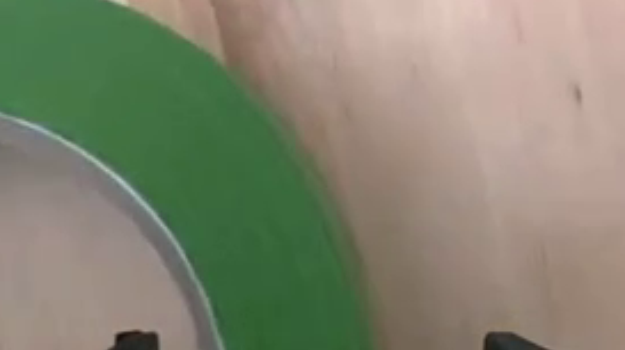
Seen from the camera, pixel 159,204 lies at a depth of 9.5cm.
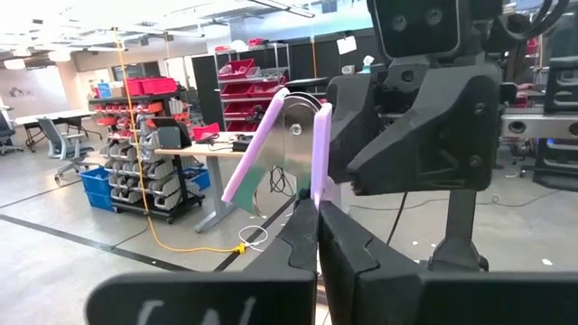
Seen from the camera, pixel 481,74 lies at a depth of 12.4cm.
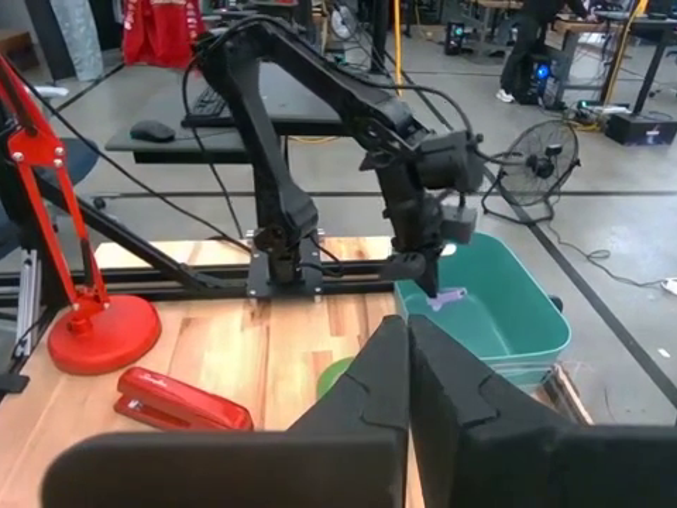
Seen from the camera, pixel 594,268 lies at a depth of 236.5cm.
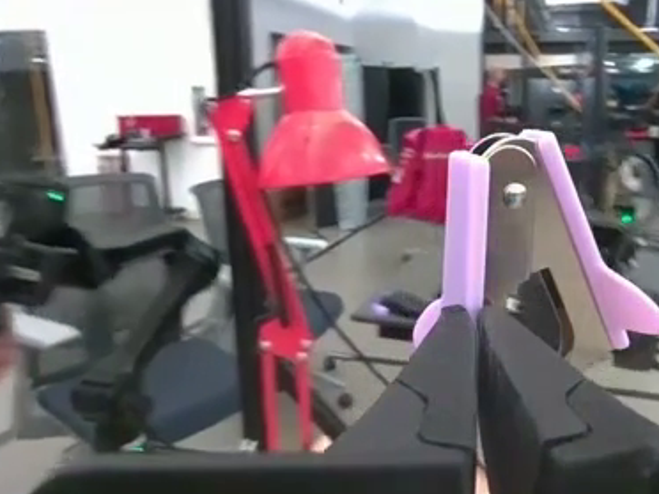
Seen from the camera, pixel 534,46 lies at a depth of 523.3cm.
